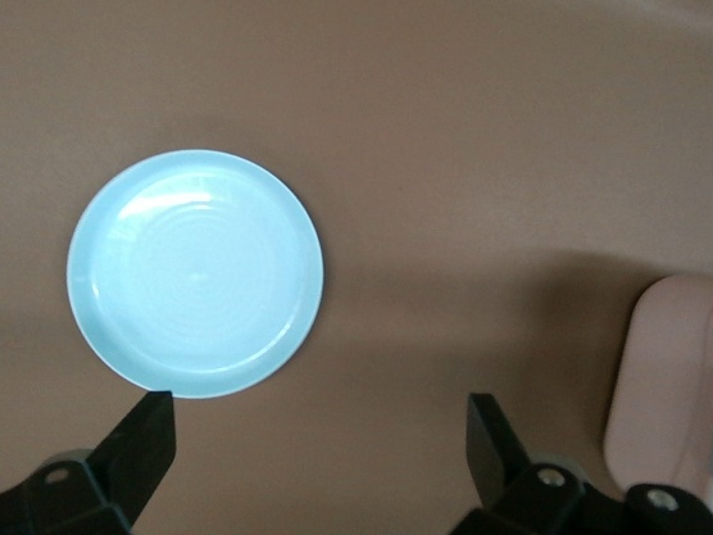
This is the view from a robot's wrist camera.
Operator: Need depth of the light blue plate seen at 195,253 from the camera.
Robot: 38.3 centimeters
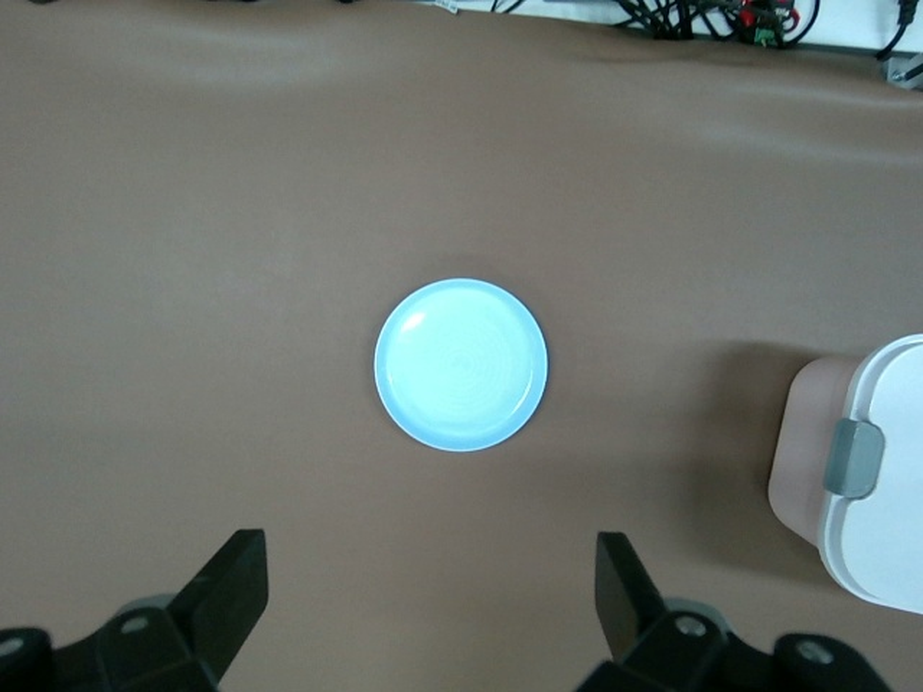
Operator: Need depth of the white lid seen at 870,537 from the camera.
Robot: 47.1 centimeters
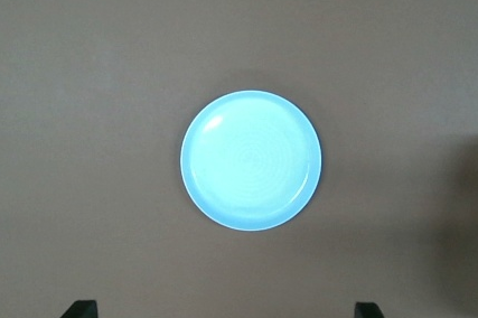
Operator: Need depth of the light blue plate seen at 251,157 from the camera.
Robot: 58.6 centimeters
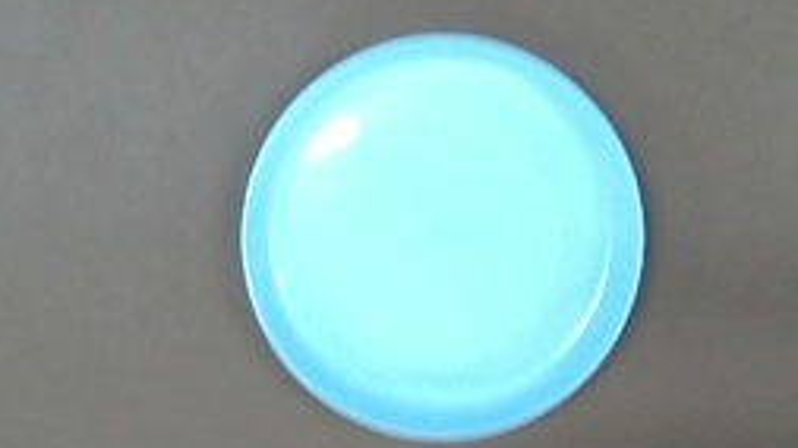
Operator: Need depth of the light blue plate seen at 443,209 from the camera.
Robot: 57.6 centimeters
